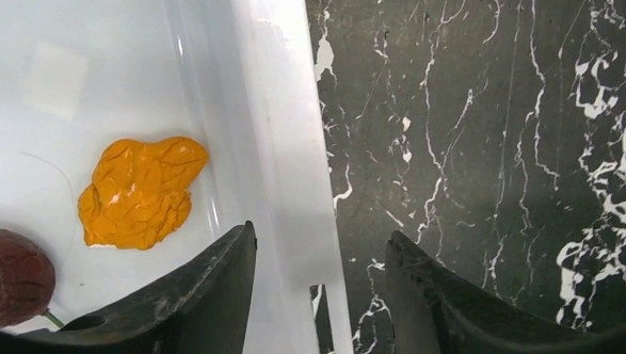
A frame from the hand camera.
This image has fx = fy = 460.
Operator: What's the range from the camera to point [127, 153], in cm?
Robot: 27
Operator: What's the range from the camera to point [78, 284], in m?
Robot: 0.31
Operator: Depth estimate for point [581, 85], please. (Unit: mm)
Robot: 304
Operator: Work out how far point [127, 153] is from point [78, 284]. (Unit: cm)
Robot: 10
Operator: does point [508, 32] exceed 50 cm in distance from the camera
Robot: No
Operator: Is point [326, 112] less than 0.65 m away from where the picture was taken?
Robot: Yes
